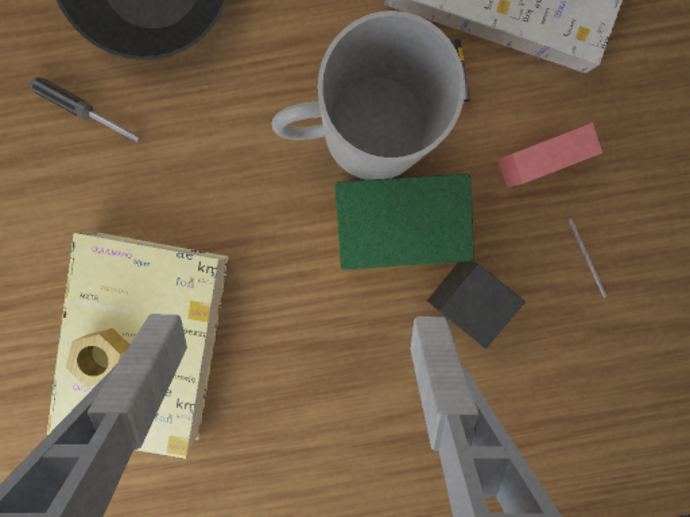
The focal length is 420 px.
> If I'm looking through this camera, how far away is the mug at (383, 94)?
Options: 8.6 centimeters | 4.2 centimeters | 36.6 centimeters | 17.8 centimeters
36.6 centimeters
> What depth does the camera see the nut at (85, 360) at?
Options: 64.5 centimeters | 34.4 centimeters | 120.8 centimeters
34.4 centimeters
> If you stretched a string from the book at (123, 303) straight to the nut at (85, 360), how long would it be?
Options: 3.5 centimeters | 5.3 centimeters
5.3 centimeters
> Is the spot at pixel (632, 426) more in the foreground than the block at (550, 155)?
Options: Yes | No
No
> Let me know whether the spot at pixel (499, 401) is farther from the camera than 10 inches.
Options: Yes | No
Yes
